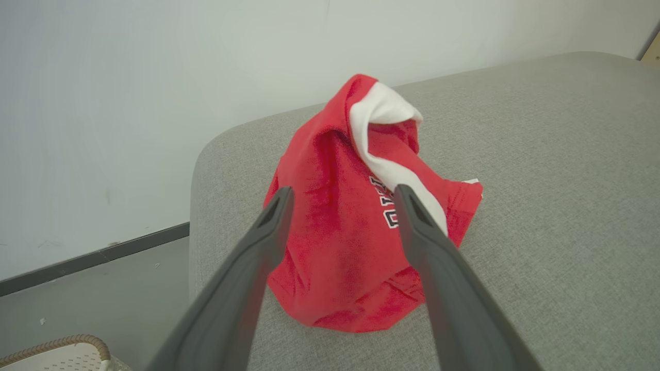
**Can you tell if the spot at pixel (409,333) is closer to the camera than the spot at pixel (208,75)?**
Yes.

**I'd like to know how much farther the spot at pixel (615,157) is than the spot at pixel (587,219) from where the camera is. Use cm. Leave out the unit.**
5.1

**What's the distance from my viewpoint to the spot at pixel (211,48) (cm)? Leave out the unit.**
41.6

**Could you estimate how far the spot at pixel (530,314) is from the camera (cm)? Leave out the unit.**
16.6

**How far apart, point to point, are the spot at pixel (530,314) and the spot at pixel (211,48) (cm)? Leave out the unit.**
51.6

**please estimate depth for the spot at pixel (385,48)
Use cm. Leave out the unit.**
50.1

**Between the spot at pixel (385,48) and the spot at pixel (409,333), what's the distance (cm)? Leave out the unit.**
50.4

